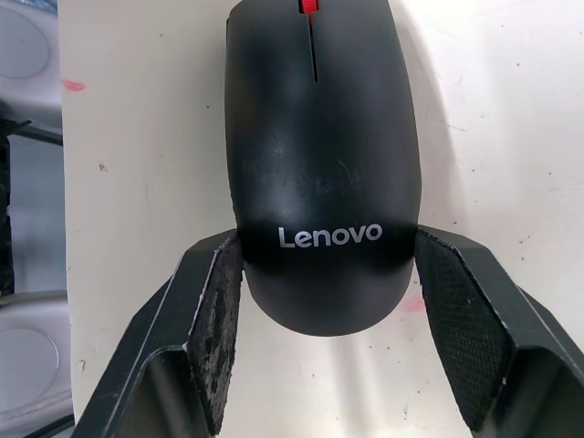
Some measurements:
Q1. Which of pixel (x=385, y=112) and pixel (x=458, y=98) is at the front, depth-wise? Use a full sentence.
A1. Of pixel (x=385, y=112) and pixel (x=458, y=98), the shallower in depth is pixel (x=385, y=112).

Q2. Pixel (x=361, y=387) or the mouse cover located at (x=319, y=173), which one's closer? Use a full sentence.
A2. Between the mouse cover located at (x=319, y=173) and pixel (x=361, y=387), the lens is nearest to the mouse cover located at (x=319, y=173).

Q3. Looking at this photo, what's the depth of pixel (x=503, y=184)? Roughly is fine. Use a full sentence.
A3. The range from the camera to pixel (x=503, y=184) is 122 mm.

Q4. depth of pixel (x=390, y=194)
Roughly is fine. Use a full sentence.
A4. The estimated depth of pixel (x=390, y=194) from the camera is 90 mm.

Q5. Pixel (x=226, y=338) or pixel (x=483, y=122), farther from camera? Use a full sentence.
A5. Checking pixel (x=226, y=338) against pixel (x=483, y=122), the farther from the camera turns out to be pixel (x=483, y=122).

